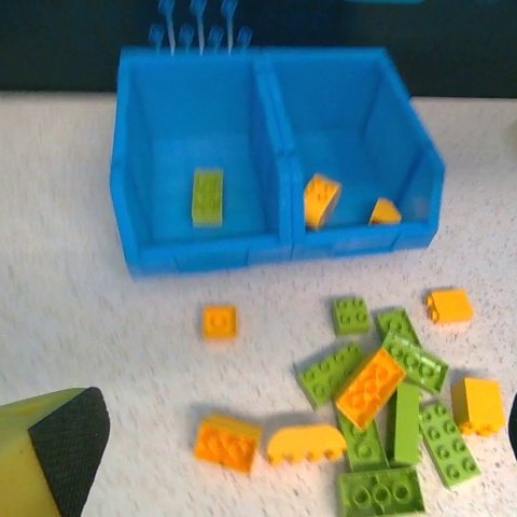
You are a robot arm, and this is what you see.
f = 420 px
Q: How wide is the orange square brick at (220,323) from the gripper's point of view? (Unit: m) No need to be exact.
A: Approx. 0.03 m.
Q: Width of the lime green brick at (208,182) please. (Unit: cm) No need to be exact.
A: Approx. 3 cm.
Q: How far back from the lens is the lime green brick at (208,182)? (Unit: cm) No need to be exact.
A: Approx. 47 cm.
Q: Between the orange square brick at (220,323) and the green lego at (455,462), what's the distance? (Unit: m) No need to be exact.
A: Approx. 0.24 m.
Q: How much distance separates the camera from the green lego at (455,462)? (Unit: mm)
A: Approx. 350 mm.
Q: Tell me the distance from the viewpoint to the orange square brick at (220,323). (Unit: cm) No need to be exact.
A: Approx. 40 cm.
